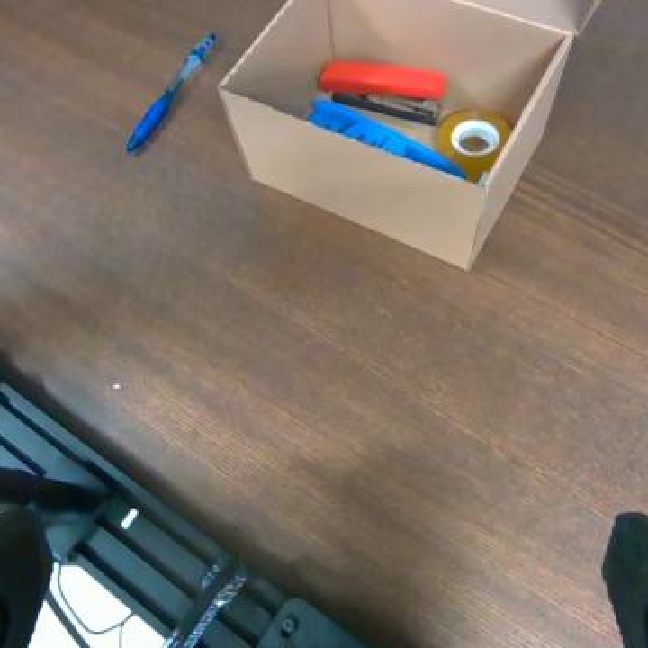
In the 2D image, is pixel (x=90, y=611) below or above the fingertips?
below
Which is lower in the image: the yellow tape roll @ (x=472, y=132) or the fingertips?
the fingertips
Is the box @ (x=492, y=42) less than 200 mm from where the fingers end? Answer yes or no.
no
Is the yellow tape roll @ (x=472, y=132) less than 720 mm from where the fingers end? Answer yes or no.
yes
